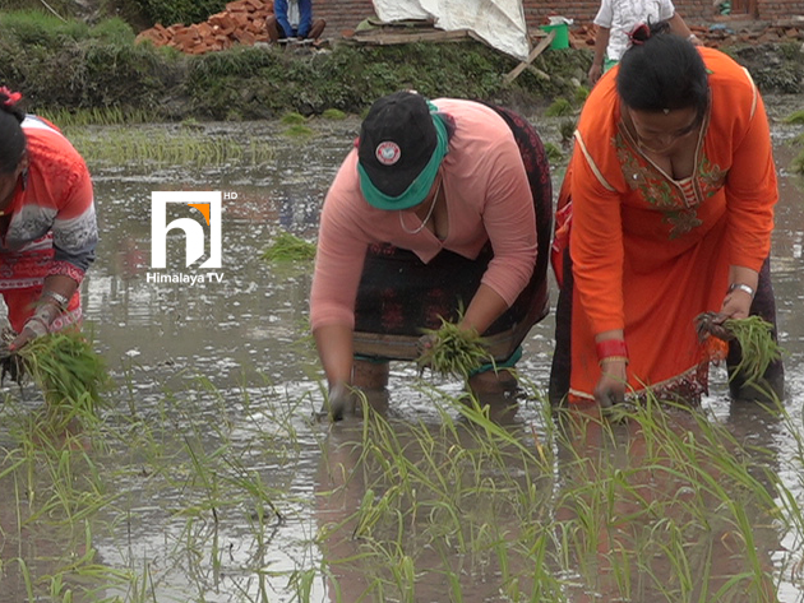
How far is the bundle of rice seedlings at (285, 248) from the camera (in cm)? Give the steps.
Edge pixels: (264, 249), (315, 251)
True span ≈ 22.3 cm
Span in the image = √((315 − 264)² + (251 − 249)²) = 51 px
Focal length ≈ 1600 px
Depth = focal length × true span ÷ span in the image = 1600 × 22.3 ÷ 51 = 699.6 cm
